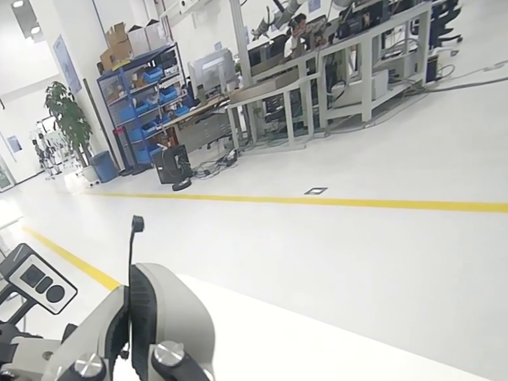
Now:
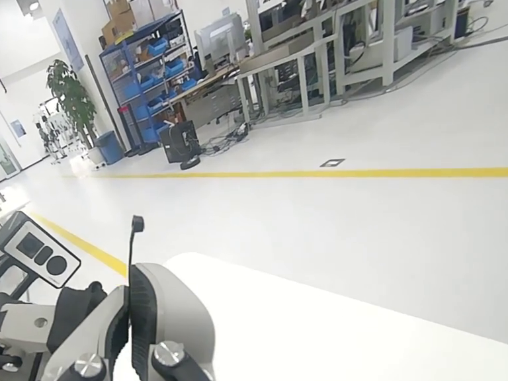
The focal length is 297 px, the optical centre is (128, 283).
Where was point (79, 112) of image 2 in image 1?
[75, 131]
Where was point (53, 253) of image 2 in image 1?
[53, 282]
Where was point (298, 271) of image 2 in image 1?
[284, 293]
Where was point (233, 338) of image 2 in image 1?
[219, 361]
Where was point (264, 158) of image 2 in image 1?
[252, 183]
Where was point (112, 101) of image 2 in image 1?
[108, 123]
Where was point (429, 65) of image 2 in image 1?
[404, 104]
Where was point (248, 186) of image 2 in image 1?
[237, 209]
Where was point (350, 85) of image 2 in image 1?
[332, 119]
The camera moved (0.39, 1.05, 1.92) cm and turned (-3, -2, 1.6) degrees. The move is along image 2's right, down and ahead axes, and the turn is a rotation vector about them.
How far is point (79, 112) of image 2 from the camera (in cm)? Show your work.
Match in image 1: (75, 131)
Lens distortion: small
Corrected for the turn = (75, 131) rotated by (3, 2, -1.6) degrees = (80, 113)
Shift in x = 80 − 79 = 1 px, too small to triangulate
Depth by eye ≈ 500.9 cm
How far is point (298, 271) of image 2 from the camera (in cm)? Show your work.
Match in image 1: (284, 293)
Lens distortion: small
Corrected for the turn = (284, 293) rotated by (3, 2, -1.6) degrees = (297, 273)
Shift in y = 273 − 271 = 2 px, too small to triangulate
Depth by eye ≈ 146.5 cm
